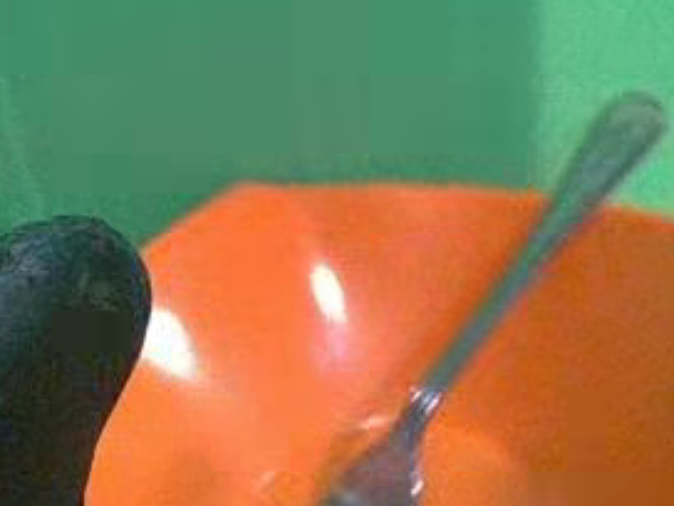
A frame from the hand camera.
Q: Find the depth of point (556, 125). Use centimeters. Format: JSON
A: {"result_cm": 34.4}
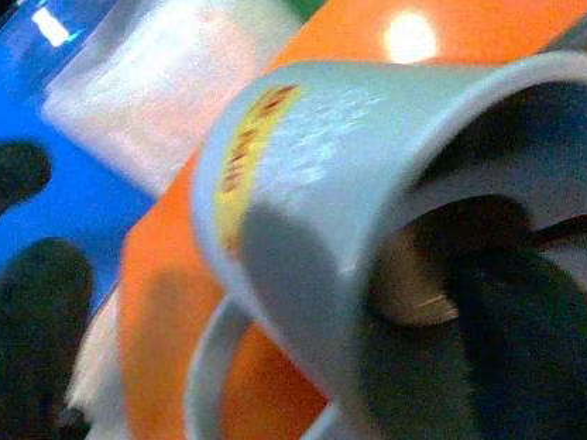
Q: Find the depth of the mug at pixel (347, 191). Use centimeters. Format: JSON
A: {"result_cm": 9.7}
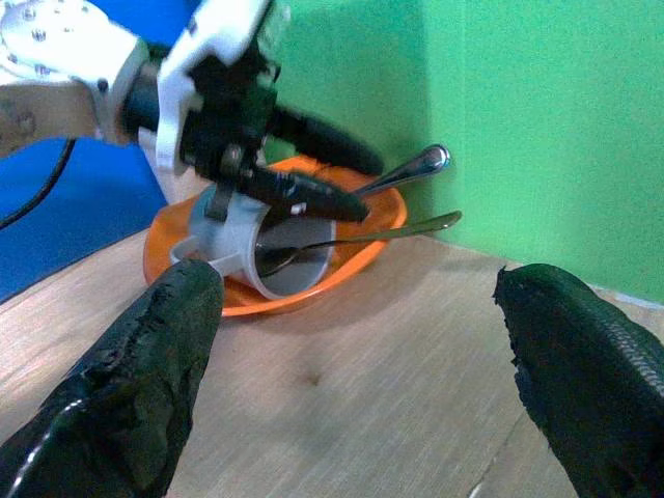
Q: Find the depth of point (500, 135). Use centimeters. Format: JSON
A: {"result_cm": 27.3}
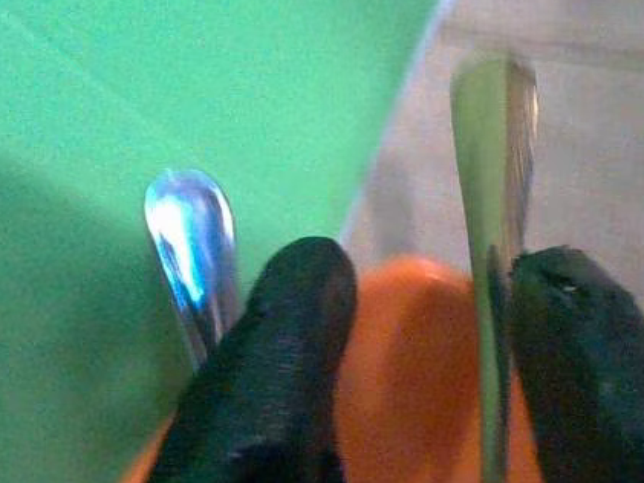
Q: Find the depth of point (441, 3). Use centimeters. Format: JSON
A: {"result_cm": 27.1}
